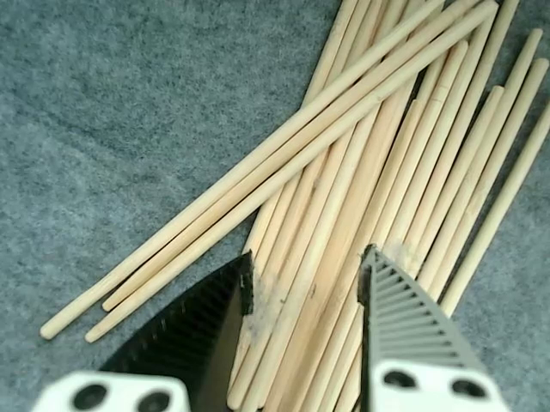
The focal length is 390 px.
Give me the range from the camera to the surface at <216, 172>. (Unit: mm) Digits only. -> 147
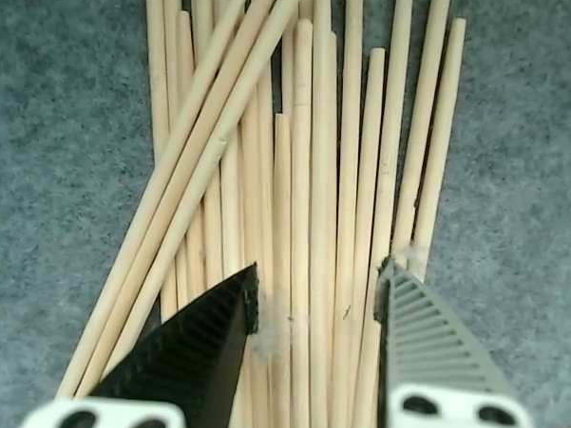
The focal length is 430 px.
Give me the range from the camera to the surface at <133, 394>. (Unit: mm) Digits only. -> 83
